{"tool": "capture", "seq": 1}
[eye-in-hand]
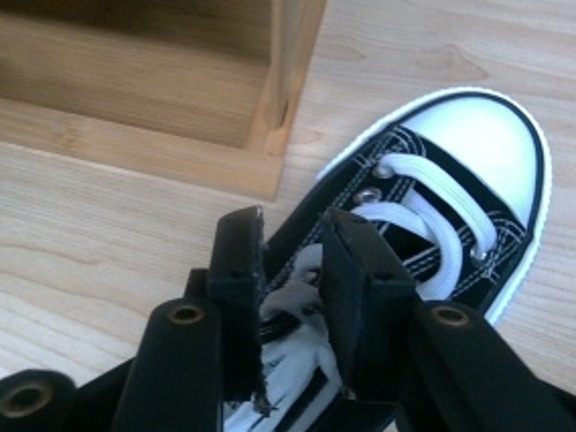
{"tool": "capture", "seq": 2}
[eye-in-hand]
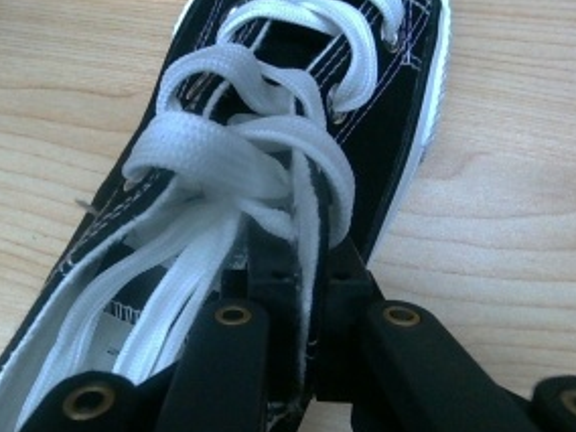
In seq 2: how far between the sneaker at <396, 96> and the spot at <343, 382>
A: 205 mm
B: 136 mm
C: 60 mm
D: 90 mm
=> D
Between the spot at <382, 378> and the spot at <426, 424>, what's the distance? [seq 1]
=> 14 mm.
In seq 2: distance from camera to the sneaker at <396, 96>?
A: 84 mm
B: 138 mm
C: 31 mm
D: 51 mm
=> B
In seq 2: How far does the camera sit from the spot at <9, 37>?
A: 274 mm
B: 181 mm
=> B
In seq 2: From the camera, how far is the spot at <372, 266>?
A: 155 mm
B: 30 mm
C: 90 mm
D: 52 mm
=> A
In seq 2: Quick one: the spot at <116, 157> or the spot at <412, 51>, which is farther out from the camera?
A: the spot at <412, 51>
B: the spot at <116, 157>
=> B
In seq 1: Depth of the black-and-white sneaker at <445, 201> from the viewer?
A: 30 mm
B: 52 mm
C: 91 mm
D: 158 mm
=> D
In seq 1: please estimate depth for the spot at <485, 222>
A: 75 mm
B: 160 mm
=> B
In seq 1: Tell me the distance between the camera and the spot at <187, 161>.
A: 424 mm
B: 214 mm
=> B
